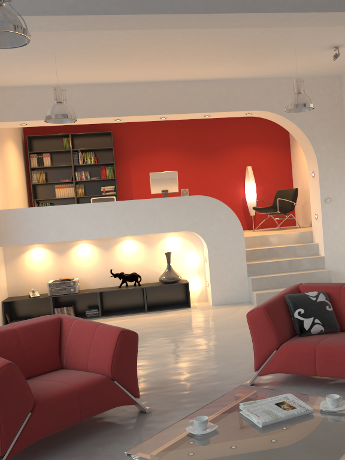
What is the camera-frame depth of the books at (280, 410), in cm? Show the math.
Edge pixels: (244, 416), (306, 403)
True size parallel to the image plane ≈ 36.7 cm
Size in pixels = sqrt((306 - 244)^2 + (416 - 403)^2) = 63 px
Focal length ≈ 530 px
Distance = focal length * true size / size in pixels = 530 * 36.7 / 63 = 308.7 cm
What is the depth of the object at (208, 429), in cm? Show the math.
Edge pixels: (186, 427), (213, 431)
True size parallel to the image plane ≈ 14.8 cm
Size in pixels = sqrt((213 - 186)^2 + (431 - 427)^2) = 27 px
Distance = focal length * true size / size in pixels = 530 * 14.8 / 27 = 290.5 cm
